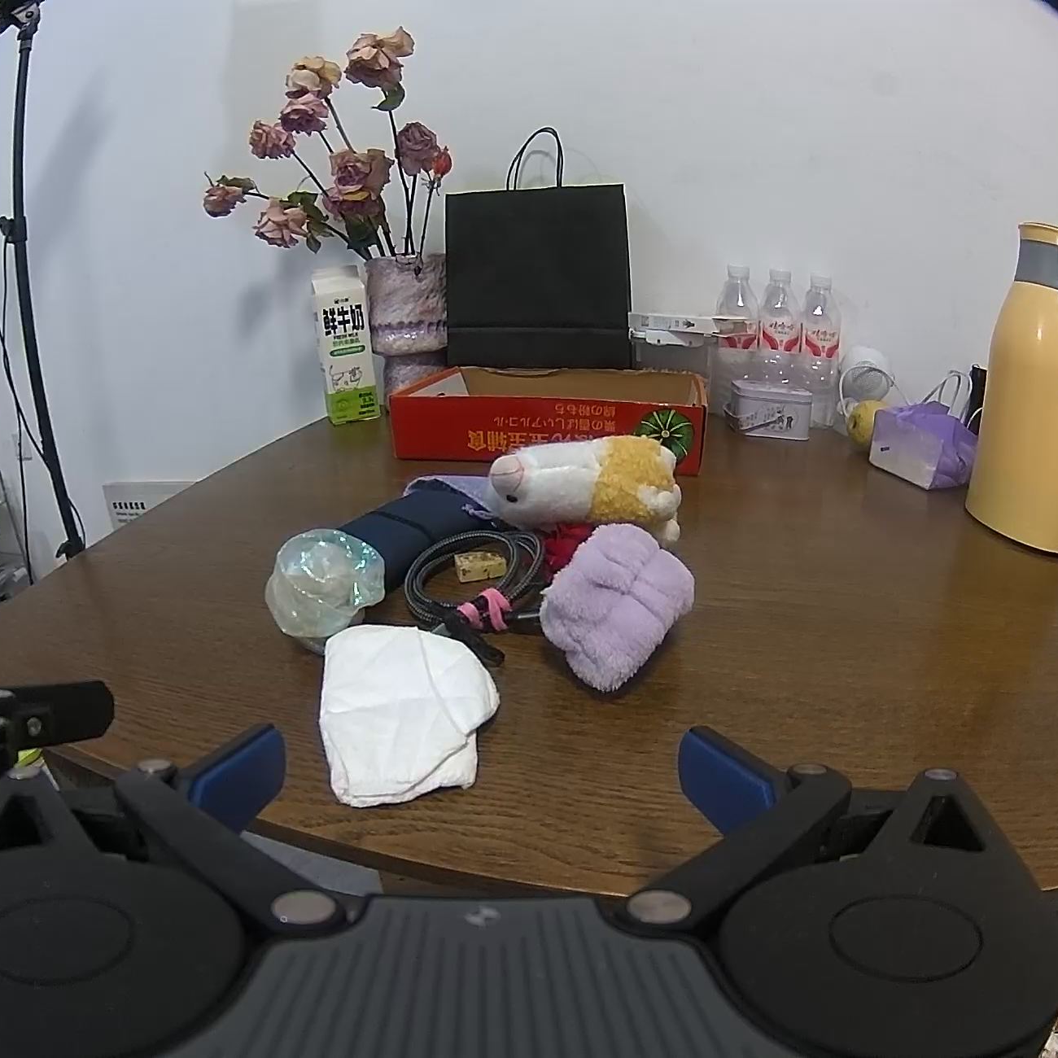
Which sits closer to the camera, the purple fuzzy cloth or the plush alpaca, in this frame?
The purple fuzzy cloth.

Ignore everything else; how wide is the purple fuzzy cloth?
5.5 centimeters.

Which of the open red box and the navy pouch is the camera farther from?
The open red box.

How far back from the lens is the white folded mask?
26.1 centimeters.

